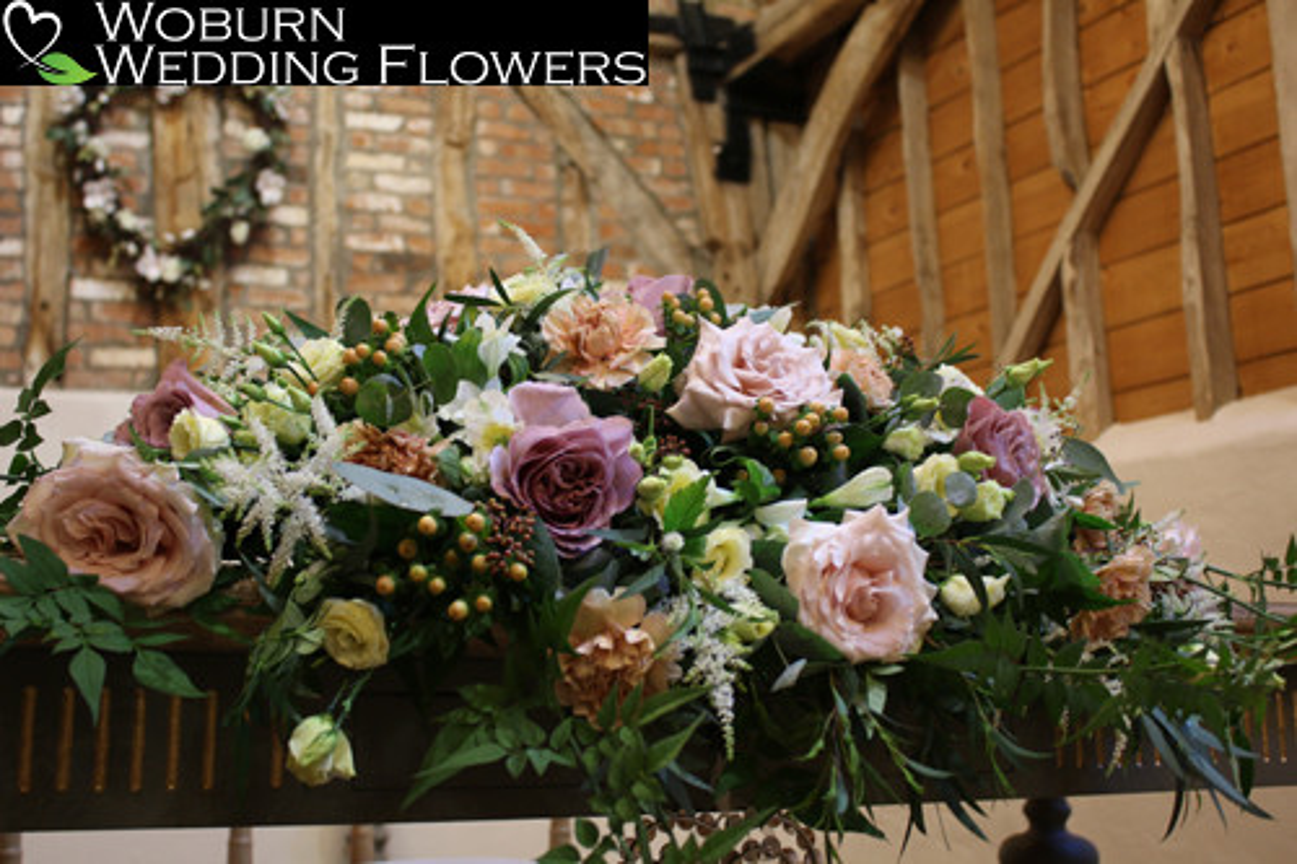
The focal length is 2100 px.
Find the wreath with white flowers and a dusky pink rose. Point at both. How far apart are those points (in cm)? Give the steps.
Wreath with white flowers: pixel (138, 229), depth: about 373.8 cm
Dusky pink rose: pixel (566, 465), depth: about 108.5 cm
Gap across the image: about 94.3 cm
Depth gap = 373.8 - 108.5 = 265.3 cm
Distance = sqrt(gap across the image^2 + depth gap^2) = sqrt(94.3^2 + 265.3^2) = 281.6 cm
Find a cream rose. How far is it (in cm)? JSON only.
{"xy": [748, 377], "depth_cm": 117.4}
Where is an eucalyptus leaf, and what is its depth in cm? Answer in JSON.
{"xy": [403, 491], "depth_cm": 104.3}
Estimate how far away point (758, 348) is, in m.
1.20
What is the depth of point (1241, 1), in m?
2.99
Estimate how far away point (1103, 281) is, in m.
3.29
